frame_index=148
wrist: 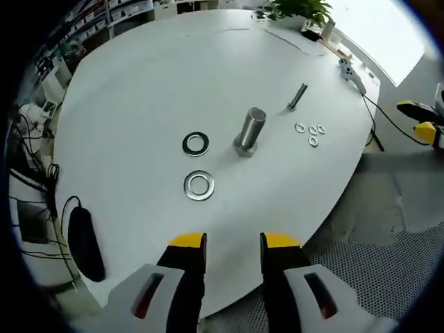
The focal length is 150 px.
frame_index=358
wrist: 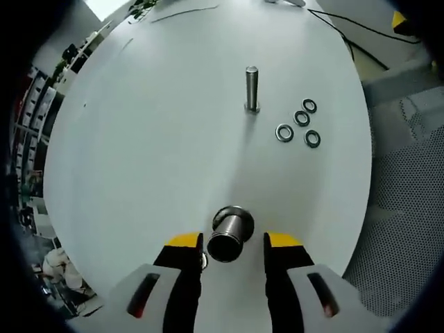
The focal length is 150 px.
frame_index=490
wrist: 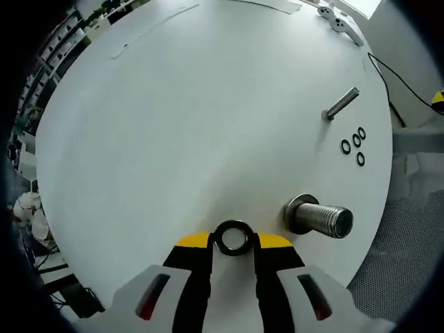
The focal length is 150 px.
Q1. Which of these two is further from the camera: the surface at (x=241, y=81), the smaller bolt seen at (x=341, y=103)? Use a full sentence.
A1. For the surface at (x=241, y=81) versus the smaller bolt seen at (x=341, y=103), the deeper object is the surface at (x=241, y=81).

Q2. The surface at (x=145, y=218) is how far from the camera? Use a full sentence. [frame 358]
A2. The surface at (x=145, y=218) sits 0.147 m from the camera.

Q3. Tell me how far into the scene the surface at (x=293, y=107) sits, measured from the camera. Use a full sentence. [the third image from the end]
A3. The z-distance from the camera to the surface at (x=293, y=107) is 0.224 m.

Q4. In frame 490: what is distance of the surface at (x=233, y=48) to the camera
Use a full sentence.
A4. The photo places the surface at (x=233, y=48) at a depth of 0.163 m.

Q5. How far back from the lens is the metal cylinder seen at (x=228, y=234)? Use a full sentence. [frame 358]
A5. The metal cylinder seen at (x=228, y=234) is at a depth of 0.074 m.

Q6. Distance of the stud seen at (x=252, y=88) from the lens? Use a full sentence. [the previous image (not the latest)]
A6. The estimated depth of the stud seen at (x=252, y=88) from the camera is 0.108 m.

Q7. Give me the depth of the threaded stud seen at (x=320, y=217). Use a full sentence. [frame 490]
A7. The threaded stud seen at (x=320, y=217) sits 0.079 m from the camera.

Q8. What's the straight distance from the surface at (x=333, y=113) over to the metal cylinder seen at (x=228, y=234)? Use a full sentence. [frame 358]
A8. A straight line from the surface at (x=333, y=113) to the metal cylinder seen at (x=228, y=234) would be 0.176 m long.

